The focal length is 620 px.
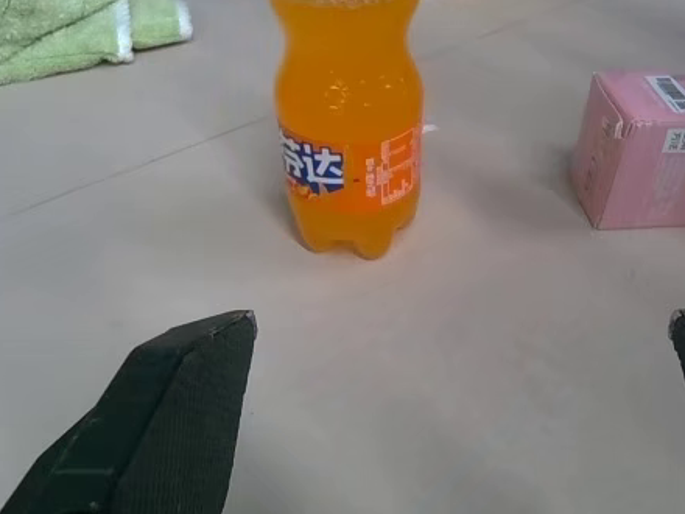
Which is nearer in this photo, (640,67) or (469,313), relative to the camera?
(469,313)

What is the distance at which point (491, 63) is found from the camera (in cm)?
39.8

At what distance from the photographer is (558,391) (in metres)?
0.21

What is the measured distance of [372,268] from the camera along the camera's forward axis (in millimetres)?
263

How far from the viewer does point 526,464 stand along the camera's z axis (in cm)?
18.6

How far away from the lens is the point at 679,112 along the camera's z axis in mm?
234

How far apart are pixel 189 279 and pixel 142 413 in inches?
8.02

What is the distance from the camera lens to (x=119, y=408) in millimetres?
68

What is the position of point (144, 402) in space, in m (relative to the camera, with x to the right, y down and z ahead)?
(-0.022, 0.016, 0.069)

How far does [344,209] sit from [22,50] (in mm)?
280

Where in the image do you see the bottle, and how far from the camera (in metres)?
[349,103], 0.218 metres

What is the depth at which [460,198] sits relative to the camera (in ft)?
0.96

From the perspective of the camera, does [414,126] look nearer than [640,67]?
Yes

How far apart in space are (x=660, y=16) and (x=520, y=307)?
330 mm

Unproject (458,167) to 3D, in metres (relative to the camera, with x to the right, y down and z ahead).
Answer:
(0.060, -0.046, 0.311)

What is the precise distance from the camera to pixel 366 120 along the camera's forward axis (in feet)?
0.73

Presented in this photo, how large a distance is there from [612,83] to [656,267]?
0.08 meters
